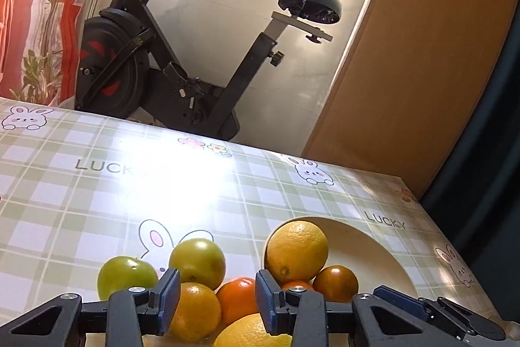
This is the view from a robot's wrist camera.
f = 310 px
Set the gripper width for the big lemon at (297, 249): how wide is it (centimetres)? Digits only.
5.6
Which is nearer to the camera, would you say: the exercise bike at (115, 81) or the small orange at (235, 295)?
small orange
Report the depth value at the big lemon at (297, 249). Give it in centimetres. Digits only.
25.0
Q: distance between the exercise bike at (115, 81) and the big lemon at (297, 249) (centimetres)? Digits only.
108.5
